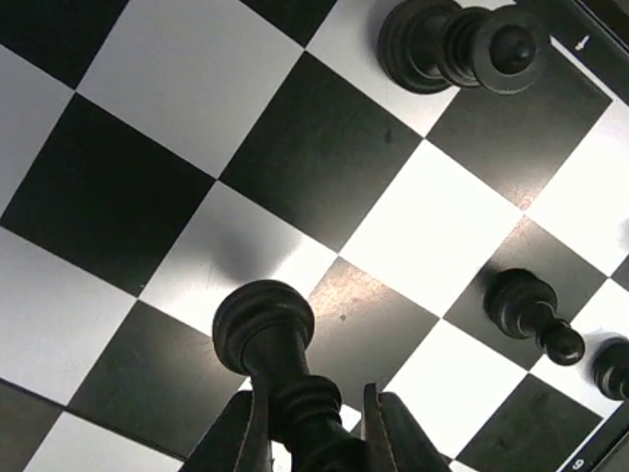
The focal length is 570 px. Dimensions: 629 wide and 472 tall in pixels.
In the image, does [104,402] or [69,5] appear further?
[104,402]

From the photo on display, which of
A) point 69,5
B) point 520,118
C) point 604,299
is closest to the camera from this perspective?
point 69,5

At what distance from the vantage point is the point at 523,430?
0.156m

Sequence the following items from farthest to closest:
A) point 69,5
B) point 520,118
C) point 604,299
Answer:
point 604,299, point 520,118, point 69,5

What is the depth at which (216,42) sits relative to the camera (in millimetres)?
108

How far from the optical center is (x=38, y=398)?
12.8cm

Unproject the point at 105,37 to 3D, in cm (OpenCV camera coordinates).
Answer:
(-3.9, -3.7, 10.5)

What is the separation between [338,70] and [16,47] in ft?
0.197

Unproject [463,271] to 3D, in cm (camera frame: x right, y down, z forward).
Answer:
(3.5, 0.8, 13.5)

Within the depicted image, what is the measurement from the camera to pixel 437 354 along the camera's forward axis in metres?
0.142

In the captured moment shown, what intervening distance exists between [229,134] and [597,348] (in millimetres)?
110

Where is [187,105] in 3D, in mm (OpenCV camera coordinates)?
(-25, -26, 111)

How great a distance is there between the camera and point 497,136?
0.407 ft

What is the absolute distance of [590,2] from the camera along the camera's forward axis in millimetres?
118

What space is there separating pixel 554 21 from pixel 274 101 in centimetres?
6.1

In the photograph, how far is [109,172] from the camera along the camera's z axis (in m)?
0.113

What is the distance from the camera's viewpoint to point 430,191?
12.6cm

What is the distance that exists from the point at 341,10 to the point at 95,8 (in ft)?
0.150

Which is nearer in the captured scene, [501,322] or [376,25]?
[376,25]

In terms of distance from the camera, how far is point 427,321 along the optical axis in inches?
5.42

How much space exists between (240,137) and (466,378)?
0.083 metres

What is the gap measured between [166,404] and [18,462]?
0.120ft
